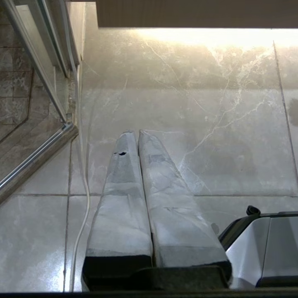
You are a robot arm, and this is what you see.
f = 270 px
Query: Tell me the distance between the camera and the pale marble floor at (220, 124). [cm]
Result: Roughly 73.8 centimeters
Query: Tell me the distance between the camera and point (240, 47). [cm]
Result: Roughly 81.3 centimeters
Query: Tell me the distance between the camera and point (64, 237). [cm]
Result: Roughly 60.4 centimeters
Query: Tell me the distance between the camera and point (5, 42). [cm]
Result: Roughly 70.7 centimeters
